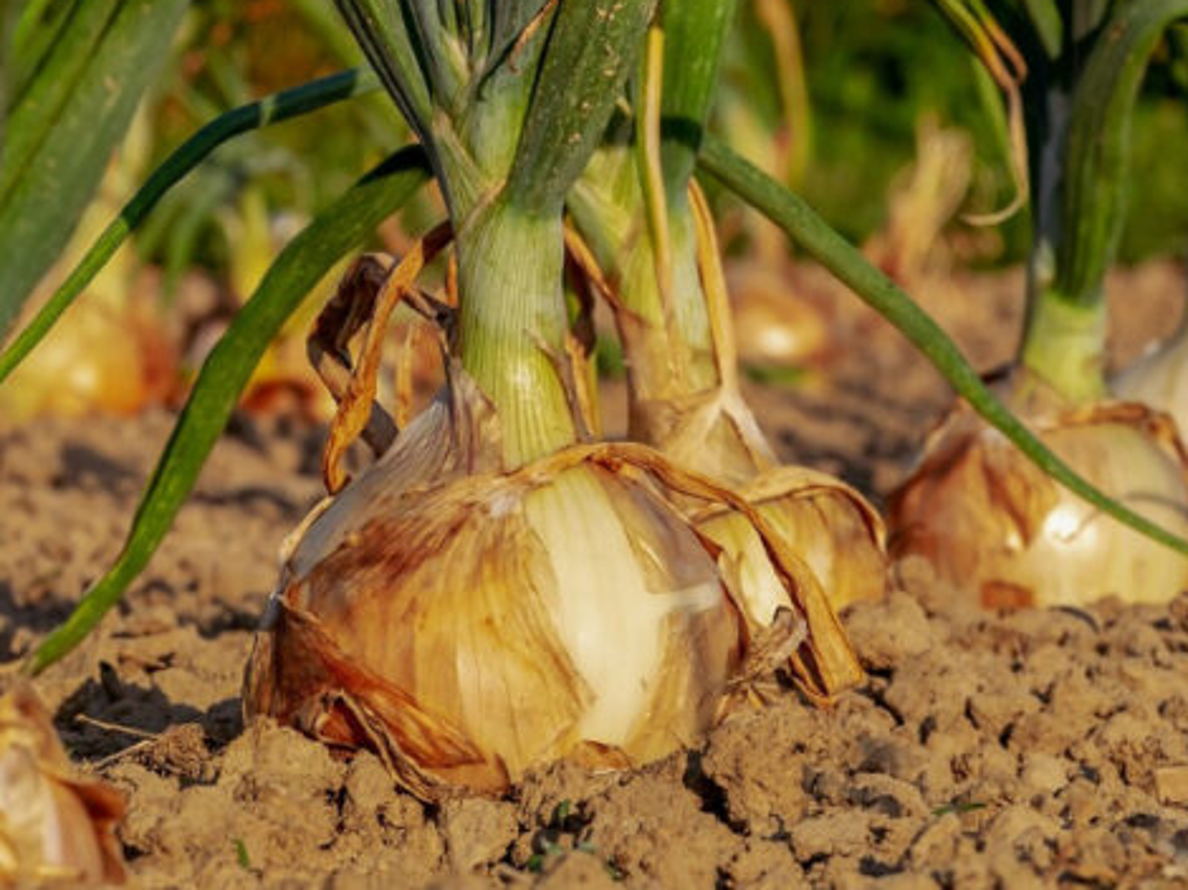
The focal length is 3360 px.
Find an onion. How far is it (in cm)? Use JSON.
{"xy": [519, 608], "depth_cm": 63.6}
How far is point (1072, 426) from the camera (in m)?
0.842
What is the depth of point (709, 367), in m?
0.752
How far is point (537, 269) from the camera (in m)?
0.667
